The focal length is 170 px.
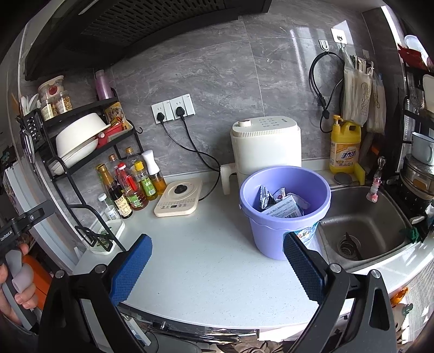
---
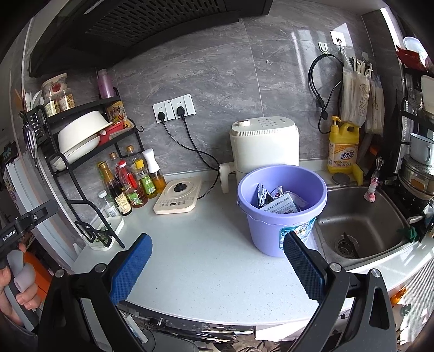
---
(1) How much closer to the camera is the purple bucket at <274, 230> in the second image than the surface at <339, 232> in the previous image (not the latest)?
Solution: 8.8 inches
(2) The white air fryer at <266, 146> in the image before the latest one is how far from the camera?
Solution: about 15.7 inches
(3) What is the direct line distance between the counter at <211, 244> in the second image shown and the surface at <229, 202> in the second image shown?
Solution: about 7.5 inches
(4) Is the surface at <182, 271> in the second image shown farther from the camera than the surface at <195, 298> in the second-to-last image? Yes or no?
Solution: yes
